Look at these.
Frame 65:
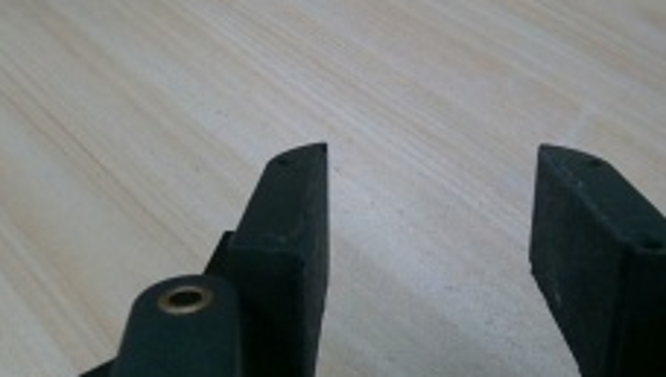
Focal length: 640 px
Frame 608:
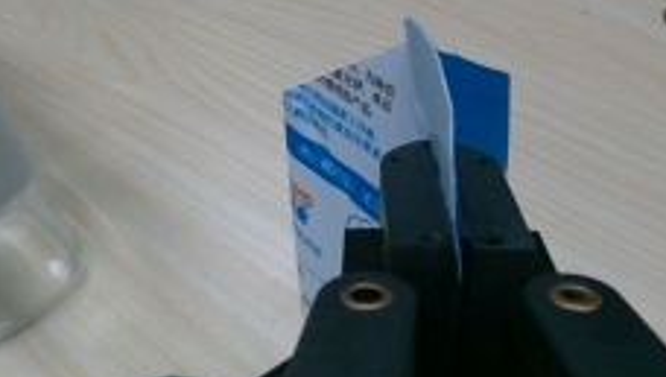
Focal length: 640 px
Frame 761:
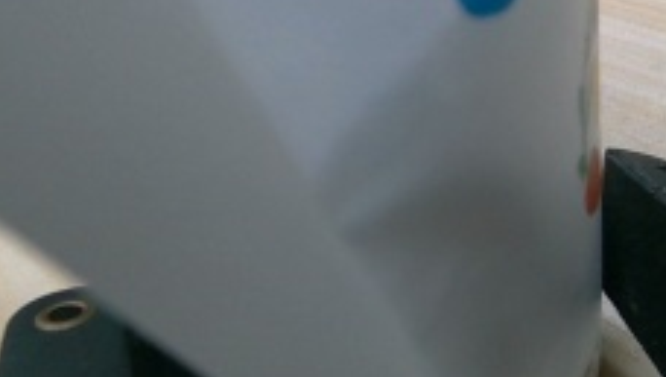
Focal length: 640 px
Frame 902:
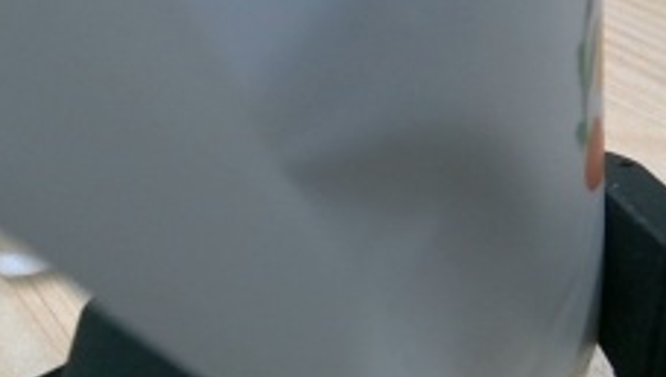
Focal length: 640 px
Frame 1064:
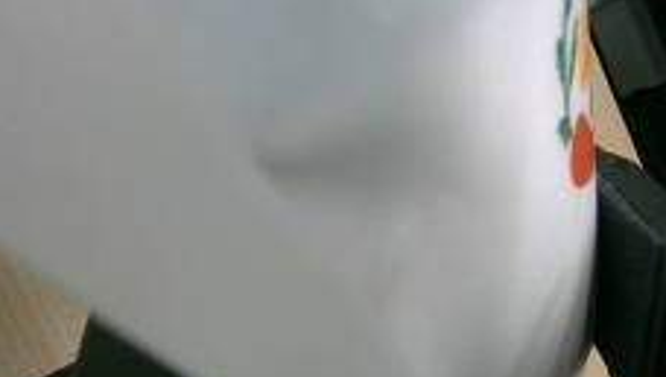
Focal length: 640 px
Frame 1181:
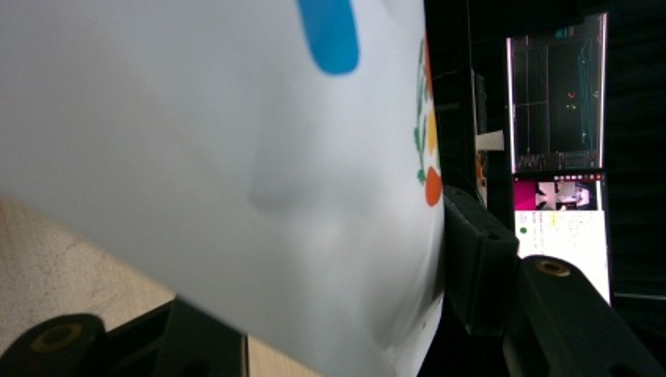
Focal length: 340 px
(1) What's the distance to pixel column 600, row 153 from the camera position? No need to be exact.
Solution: 176 centimetres
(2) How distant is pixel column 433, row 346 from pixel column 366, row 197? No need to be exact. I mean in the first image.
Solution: 4 centimetres
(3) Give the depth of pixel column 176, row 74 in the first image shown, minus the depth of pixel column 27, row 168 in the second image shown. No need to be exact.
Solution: -5 centimetres
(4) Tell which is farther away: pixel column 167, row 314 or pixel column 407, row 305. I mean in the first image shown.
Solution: pixel column 407, row 305
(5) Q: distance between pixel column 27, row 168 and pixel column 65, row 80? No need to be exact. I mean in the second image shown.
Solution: 16 centimetres
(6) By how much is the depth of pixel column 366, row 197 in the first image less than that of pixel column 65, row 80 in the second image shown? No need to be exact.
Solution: 23 centimetres
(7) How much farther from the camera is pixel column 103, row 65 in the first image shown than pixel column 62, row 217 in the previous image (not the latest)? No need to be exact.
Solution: 16 centimetres
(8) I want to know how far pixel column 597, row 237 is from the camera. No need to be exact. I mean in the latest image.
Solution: 188 centimetres
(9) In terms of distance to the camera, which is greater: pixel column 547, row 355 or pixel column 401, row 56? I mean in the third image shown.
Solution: pixel column 547, row 355
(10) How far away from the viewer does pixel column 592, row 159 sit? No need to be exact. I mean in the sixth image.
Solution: 179 centimetres
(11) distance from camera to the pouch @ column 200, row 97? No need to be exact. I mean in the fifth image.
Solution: 5 centimetres
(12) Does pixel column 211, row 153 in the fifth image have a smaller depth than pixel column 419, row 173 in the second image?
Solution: yes
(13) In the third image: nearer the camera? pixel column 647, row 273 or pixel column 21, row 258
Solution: pixel column 647, row 273
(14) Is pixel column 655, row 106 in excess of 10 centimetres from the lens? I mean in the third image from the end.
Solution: yes
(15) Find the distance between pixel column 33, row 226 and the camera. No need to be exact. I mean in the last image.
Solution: 13 centimetres
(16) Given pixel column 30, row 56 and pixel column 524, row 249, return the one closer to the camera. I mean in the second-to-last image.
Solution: pixel column 30, row 56
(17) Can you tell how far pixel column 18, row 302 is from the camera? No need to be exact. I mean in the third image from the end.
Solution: 21 centimetres
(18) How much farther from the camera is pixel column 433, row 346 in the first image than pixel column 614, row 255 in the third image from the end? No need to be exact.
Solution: 6 centimetres
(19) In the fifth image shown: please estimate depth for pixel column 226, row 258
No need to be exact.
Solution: 6 centimetres
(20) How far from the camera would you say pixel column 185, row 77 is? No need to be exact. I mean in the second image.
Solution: 39 centimetres
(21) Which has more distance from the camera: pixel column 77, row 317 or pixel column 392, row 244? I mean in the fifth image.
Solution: pixel column 77, row 317
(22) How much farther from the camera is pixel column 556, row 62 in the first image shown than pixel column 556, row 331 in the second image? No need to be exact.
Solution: 13 centimetres
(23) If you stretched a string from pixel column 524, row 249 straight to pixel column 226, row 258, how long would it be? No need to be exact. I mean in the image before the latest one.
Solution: 3 centimetres
